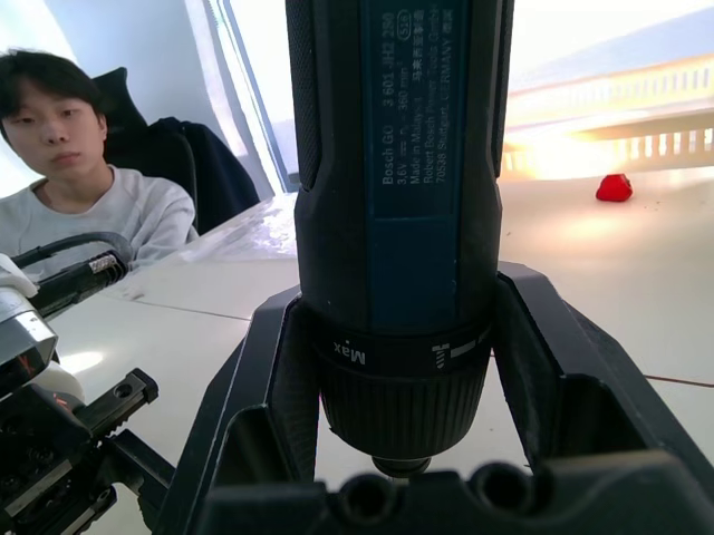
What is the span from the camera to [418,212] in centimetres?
6.6

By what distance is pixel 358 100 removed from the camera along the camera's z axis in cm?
6.1

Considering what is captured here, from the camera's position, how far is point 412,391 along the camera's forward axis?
3.10 inches

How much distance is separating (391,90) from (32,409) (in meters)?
0.134

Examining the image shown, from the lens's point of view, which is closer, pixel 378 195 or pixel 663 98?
pixel 378 195

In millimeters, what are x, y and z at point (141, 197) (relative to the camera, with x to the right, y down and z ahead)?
(-460, -137, 910)

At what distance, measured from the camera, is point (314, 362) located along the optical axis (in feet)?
0.293

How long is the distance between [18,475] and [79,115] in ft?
2.889

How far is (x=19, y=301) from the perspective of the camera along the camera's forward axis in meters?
0.151

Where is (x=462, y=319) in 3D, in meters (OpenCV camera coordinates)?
(0.017, 0.010, 0.074)

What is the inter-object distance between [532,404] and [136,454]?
0.131 m

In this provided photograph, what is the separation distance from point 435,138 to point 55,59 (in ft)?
3.243

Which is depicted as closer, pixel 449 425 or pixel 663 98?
pixel 449 425

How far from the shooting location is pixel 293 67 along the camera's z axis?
6.7cm

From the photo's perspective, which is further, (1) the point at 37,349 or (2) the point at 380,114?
(1) the point at 37,349

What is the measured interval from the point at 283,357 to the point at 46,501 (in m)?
0.114

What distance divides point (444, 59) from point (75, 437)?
0.460ft

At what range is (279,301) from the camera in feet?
0.274

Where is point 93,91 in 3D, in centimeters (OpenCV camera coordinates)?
(-51.2, -32.8, 82.4)

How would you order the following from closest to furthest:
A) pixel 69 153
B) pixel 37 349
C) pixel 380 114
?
pixel 380 114, pixel 37 349, pixel 69 153

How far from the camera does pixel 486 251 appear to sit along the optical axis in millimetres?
73

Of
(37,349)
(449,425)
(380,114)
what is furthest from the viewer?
(37,349)

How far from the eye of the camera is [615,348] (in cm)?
6.5
